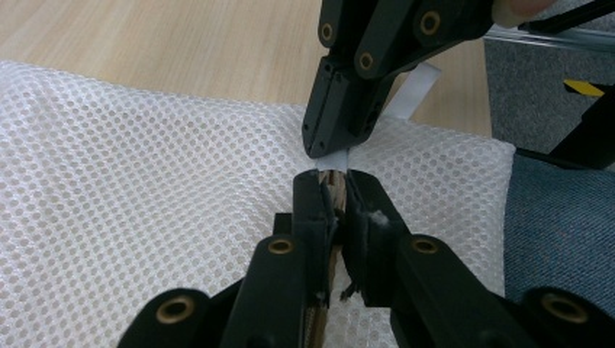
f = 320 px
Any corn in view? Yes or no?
No.
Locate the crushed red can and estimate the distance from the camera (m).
There isn't a crushed red can in this view.
is there a white strip here
Yes or no?
Yes.
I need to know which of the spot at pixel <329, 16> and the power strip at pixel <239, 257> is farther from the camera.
This image doesn't seem to have a power strip in it.
